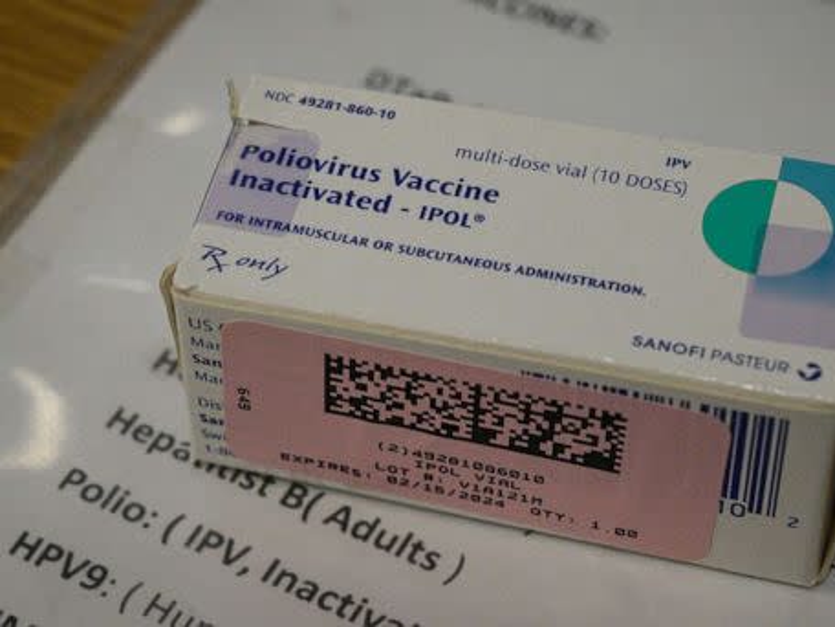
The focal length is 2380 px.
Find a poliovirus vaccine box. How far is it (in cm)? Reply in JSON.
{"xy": [537, 325], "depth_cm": 24.3}
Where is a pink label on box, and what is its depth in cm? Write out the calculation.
Position in the image: (475, 440)
Endpoints: (226, 382), (716, 495)
Size in the image = sqrt((716 - 226)**2 + (495 - 382)**2) = 503 px
Actual size ~ 5.3 cm
Distance = focal length * actual size / size in the image = 2380 * 5.3 / 503 = 25.1 cm
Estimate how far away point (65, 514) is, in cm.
26.1
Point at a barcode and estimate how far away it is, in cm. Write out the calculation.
Position in the image: (475, 411)
Endpoints: (325, 382), (625, 444)
Size in the image = sqrt((625 - 325)**2 + (444 - 382)**2) = 306 px
Actual size ~ 3.2 cm
Distance = focal length * actual size / size in the image = 2380 * 3.2 / 306 = 24.9 cm
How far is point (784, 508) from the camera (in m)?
0.25
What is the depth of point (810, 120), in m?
0.30
